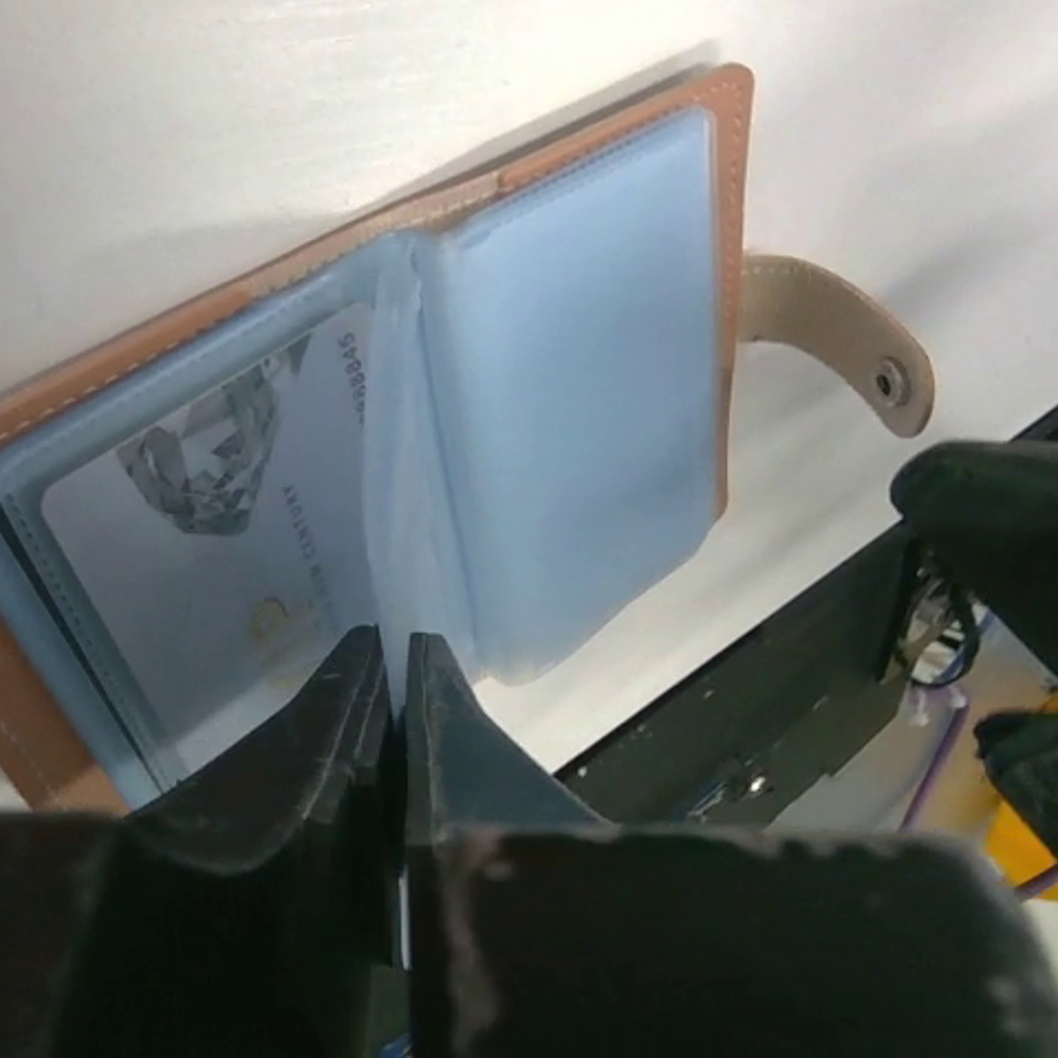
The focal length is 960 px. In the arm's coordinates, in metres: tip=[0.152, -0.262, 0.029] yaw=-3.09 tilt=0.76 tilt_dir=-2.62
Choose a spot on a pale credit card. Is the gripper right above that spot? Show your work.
Pale credit card: at (203, 538)
Going straight down, the gripper lands at: (335, 589)
Gap right in the picture ≈ -0.022 m
Gap up in the picture ≈ 0.019 m
Picture right, in the arm's axes = (cos(yaw), sin(yaw)) = (cos(-3.09), sin(-3.09)) = (-0.999, -0.052)
Picture up, in the arm's axes = (-sin(yaw), cos(yaw)) = (0.052, -0.999)
Move = gap right × picture right + gap up × picture up = -0.022 × (-0.999, -0.052) + 0.019 × (0.052, -0.999) = (0.023, -0.018) m
New position = tip + move = (0.152, -0.262) + (0.023, -0.018) = (0.175, -0.280) m
Distance to move = √(0.023² + (-0.018)²) = 0.029 m
Lined up (within 0.02 m)? 0.029 ≥ 0.02, so no
